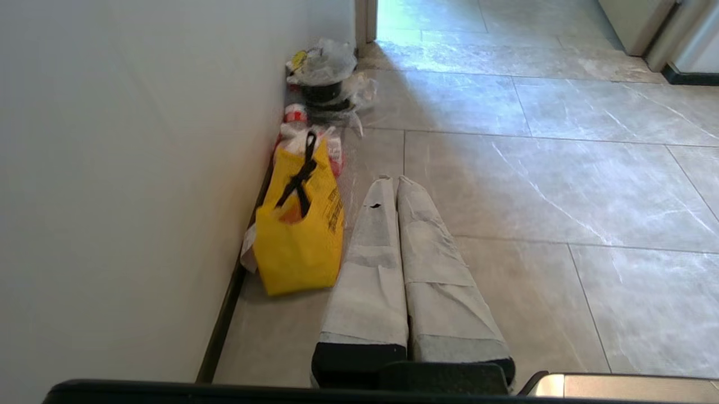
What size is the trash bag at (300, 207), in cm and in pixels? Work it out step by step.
Actual span ≈ 29.7 cm
Edges: (294, 291), (304, 155)
Apparent span = √((304 - 294)² + (291 - 155)²) = 136 px
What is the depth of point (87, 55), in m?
0.389
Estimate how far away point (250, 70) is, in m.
0.861
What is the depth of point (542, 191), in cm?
104.8
